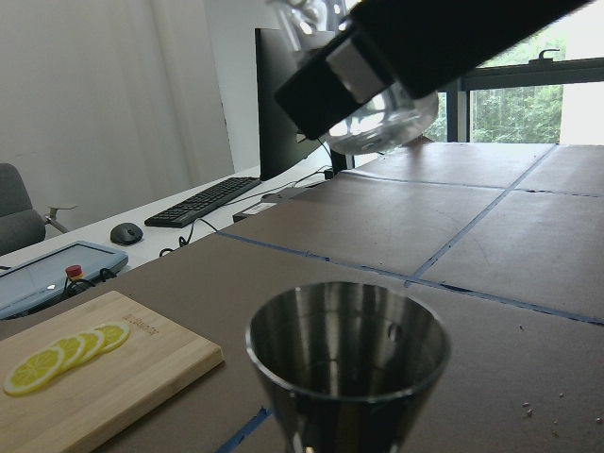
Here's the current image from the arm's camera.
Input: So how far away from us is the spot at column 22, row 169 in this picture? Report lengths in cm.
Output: Looking through the camera, the spot at column 22, row 169 is about 225.2 cm away.
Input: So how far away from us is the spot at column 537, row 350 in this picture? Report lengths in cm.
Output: Looking through the camera, the spot at column 537, row 350 is about 40.5 cm away.
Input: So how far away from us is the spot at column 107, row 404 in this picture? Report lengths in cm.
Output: Looking through the camera, the spot at column 107, row 404 is about 38.3 cm away.
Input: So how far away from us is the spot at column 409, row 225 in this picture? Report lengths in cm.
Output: Looking through the camera, the spot at column 409, row 225 is about 73.2 cm away.
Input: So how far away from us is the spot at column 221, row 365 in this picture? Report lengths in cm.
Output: Looking through the camera, the spot at column 221, row 365 is about 44.3 cm away.
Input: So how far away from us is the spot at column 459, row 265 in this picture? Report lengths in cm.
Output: Looking through the camera, the spot at column 459, row 265 is about 57.9 cm away.
